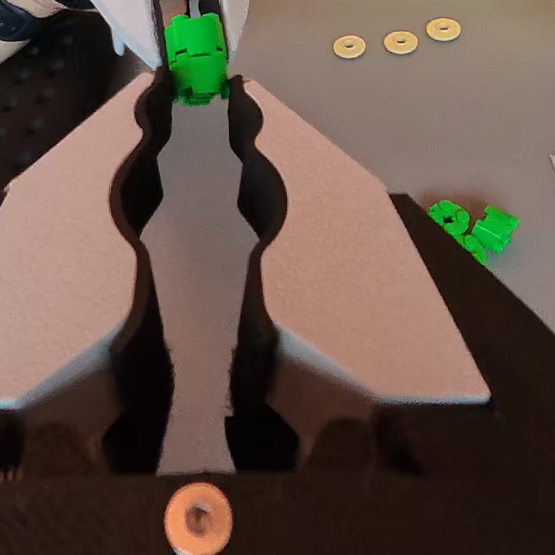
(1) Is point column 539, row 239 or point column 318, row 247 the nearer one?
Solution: point column 318, row 247
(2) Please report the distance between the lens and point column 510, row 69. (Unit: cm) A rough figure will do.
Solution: roughly 29 centimetres
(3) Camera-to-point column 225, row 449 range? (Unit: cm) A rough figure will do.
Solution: roughly 22 centimetres
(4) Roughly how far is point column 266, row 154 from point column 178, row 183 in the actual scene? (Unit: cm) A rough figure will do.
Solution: roughly 18 centimetres
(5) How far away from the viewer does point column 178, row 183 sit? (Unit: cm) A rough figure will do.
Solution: roughly 28 centimetres
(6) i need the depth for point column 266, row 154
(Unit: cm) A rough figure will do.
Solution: roughly 10 centimetres
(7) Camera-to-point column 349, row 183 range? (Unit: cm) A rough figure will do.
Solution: roughly 10 centimetres
